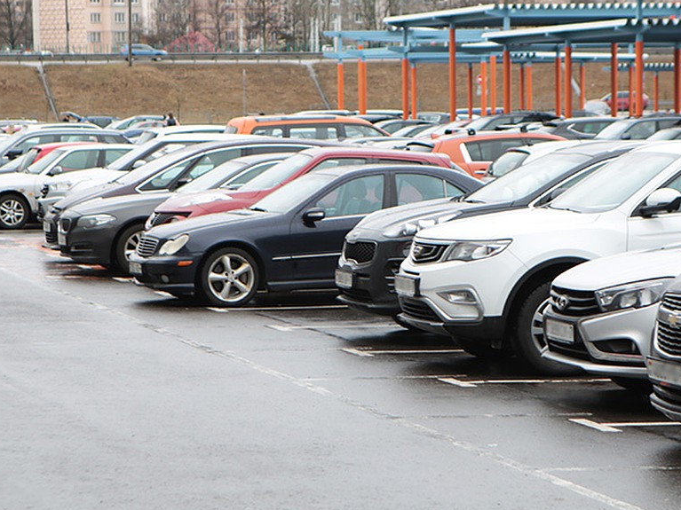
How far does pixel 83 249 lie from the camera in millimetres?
19165

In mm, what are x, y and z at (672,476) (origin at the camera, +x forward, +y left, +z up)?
(7801, -1756, -1175)

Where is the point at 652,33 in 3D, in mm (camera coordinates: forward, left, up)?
(46349, -9780, 6972)

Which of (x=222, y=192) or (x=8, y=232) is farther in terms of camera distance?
(x=8, y=232)

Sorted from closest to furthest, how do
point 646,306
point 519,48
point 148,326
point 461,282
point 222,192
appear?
point 646,306 → point 461,282 → point 148,326 → point 222,192 → point 519,48

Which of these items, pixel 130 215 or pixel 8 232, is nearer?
pixel 130 215

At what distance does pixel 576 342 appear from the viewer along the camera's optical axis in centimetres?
997

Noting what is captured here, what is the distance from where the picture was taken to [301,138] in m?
26.5

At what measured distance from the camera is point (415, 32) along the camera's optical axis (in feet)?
207

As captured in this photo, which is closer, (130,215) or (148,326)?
(148,326)

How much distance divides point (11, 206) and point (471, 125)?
16760 millimetres

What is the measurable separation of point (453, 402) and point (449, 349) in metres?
2.79

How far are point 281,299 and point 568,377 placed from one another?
20.3 ft

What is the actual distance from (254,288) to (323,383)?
202 inches

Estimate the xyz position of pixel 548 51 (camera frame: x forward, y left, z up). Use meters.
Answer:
(66.86, -9.38, 9.22)

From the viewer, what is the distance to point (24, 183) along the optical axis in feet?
92.1

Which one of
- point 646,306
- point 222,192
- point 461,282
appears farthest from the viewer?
point 222,192

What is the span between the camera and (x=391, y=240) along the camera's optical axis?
43.6 ft

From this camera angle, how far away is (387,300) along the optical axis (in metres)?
13.2

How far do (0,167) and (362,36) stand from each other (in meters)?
30.0

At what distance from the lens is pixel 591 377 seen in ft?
36.9

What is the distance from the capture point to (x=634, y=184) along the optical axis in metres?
11.9

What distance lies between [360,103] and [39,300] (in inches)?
1866
